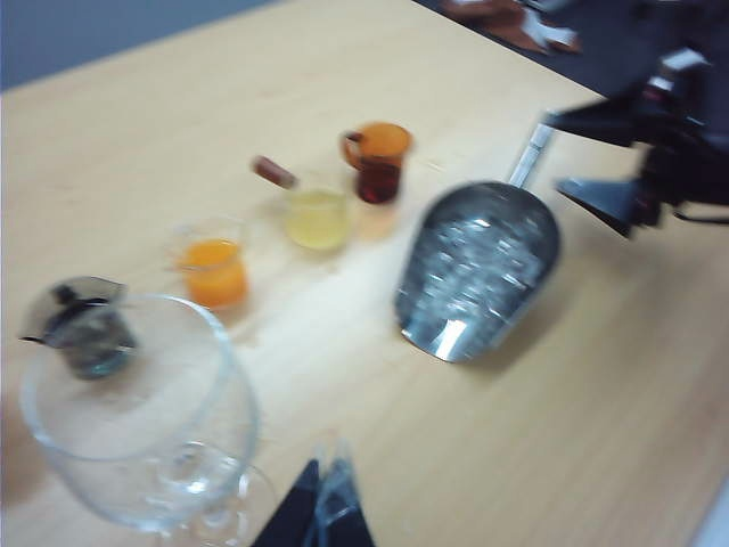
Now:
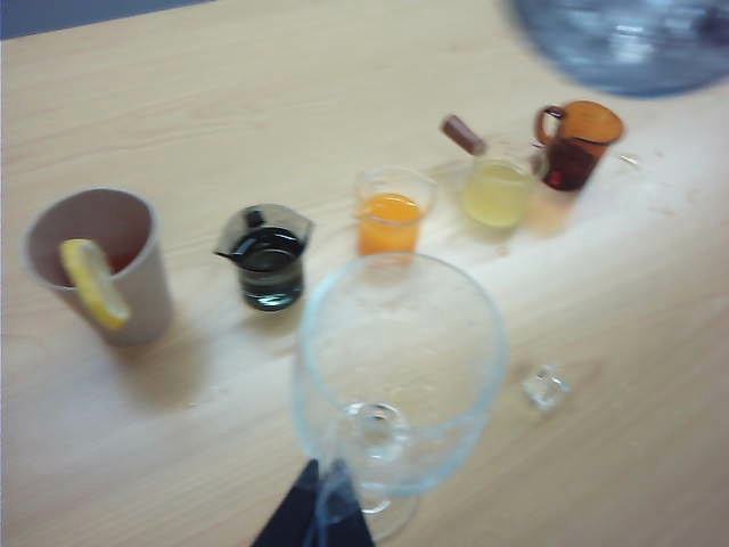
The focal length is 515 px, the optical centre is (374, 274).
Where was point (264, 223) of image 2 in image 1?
[77, 296]
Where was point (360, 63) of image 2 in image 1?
[172, 122]
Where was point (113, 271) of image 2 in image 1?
out of view
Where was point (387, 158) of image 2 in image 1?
[211, 207]
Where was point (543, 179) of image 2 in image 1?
[360, 197]
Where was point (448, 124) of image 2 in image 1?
[260, 166]
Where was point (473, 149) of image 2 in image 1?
[285, 184]
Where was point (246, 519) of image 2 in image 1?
out of view
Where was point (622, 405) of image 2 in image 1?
[455, 381]
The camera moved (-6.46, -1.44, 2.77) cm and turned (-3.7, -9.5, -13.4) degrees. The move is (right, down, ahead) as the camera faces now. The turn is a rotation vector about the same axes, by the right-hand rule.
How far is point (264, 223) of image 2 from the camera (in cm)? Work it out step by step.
Same point in image 1: (77, 296)
Lens distortion: small
Without the rotation = (77, 296) rotated by (3.7, 9.5, 13.4) degrees = (187, 208)
Disparity in x = 187 − 264 = -77 px
Pixels from centre = 187 − 374 = -187 px
Depth = (focal length × move right − pixels from centre × move ahead) ÷ disparity = (515 × (-6.46) − (-187) × 2.77) ÷ (-77) = (-3326.9 − (-517.99)) ÷ (-77) = -2808.91 ÷ (-77) = 36.5 cm
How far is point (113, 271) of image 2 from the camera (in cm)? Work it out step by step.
Same point in image 1: out of view, so can't triangulate
Depth by eye ≈ 35.8 cm
